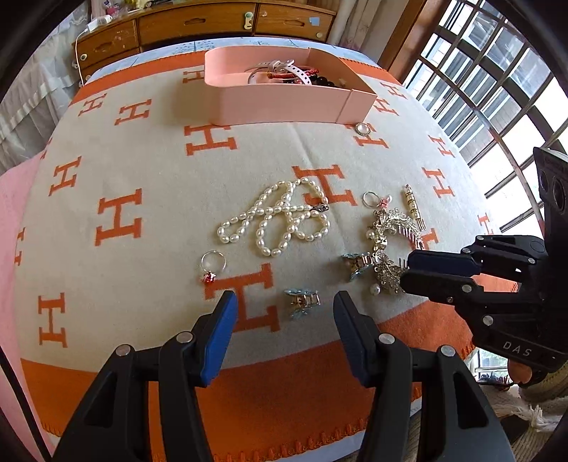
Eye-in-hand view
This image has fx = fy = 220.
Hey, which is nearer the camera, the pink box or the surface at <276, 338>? The surface at <276, 338>.
